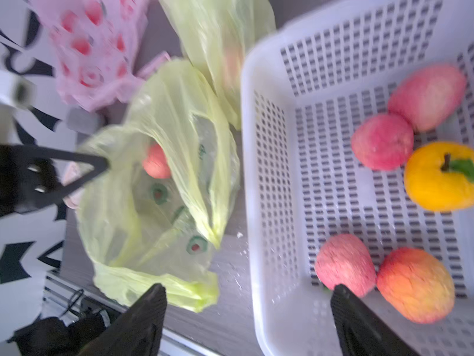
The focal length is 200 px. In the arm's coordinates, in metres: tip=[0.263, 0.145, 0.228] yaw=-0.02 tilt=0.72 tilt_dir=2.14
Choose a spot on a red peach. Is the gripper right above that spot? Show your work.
Red peach: at (427, 97)
Spot straight below the gripper: (320, 234)
Offset right in the picture ≈ 0.116 m
Offset up in the picture ≈ 0.142 m
Picture right, in the arm's axes = (cos(yaw), sin(yaw)) = (cos(-0.02), sin(-0.02)) = (1.000, -0.020)
Picture up, in the arm's axes = (-sin(yaw), cos(yaw)) = (0.020, 1.000)
Move = offset right * picture right + offset up * picture up = 0.116 * (1.000, -0.020) + 0.142 * (0.020, 1.000) = (0.119, 0.140) m
New position = tip + move = (0.263, 0.145) + (0.119, 0.140) = (0.382, 0.285) m
Distance to move = sqrt(0.119^2 + 0.140^2) = 0.184 m
Lined up (within 0.02 m)? 0.184 >= 0.02, so no
